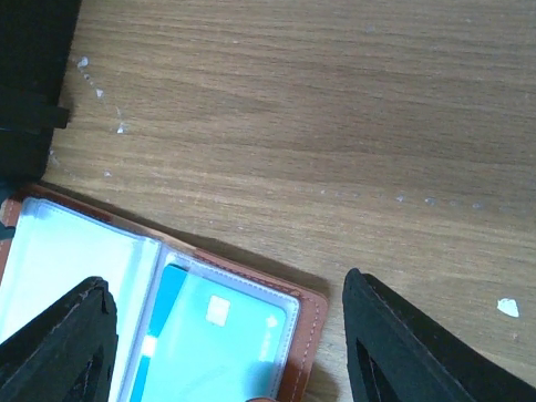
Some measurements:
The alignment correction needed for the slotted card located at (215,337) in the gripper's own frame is 0.005 m to the left and 0.071 m down.
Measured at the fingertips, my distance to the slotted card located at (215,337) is 0.088 m.
